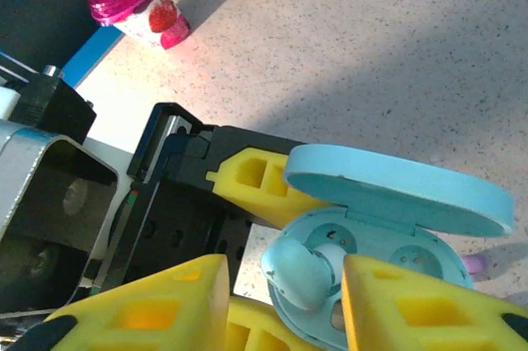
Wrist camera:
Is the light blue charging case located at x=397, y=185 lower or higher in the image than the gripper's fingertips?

higher

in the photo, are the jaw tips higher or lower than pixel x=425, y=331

higher

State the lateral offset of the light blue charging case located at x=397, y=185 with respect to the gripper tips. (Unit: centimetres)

2.7 centimetres right

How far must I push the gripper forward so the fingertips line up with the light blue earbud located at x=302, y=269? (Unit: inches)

0.6 inches

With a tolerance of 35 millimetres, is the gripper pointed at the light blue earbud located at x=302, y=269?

yes

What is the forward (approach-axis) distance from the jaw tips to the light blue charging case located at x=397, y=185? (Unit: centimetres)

0.9 centimetres

